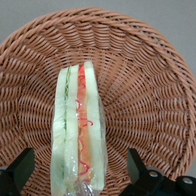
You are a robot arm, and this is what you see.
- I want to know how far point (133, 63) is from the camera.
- Around 22 cm
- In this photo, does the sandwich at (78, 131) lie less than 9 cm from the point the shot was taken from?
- No
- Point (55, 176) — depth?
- Around 14 cm
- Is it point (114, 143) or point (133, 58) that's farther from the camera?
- Point (114, 143)
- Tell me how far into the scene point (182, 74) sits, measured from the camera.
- Around 18 cm
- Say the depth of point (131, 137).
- Around 25 cm
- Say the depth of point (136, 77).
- Around 23 cm
